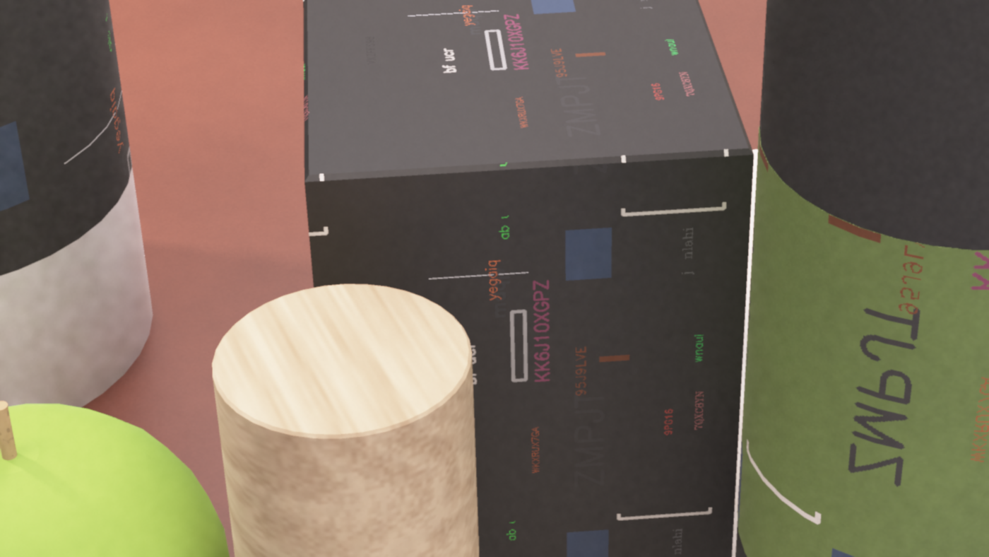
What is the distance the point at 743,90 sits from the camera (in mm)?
555

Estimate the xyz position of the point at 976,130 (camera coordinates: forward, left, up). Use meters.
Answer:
(0.270, -0.063, 0.019)

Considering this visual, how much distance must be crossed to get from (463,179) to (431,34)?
4.8 cm

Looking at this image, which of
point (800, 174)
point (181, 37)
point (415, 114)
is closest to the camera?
point (800, 174)

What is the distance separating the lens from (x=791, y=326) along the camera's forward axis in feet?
1.001

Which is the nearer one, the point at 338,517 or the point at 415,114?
the point at 338,517

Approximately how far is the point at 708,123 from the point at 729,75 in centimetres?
22.1

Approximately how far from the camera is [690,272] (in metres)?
0.350

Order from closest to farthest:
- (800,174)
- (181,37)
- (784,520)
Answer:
(800,174), (784,520), (181,37)

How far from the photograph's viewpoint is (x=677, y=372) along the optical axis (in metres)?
0.362

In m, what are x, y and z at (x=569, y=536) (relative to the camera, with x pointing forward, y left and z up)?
(0.381, -0.014, -0.048)

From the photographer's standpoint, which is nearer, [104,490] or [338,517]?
[338,517]

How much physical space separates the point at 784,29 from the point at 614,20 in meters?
0.094

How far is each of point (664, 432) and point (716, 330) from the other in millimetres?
23

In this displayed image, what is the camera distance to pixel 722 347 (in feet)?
1.179

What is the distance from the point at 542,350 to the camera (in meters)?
0.357

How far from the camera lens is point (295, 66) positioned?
573 millimetres

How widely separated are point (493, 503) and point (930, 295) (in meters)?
0.115

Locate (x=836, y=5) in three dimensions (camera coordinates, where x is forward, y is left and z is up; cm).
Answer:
(27.6, -4.6, 3.7)

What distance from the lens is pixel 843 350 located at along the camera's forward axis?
29.8cm

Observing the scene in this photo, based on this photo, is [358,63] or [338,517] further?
[358,63]

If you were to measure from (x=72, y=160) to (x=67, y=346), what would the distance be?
0.042 m

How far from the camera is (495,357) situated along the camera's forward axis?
0.357 meters
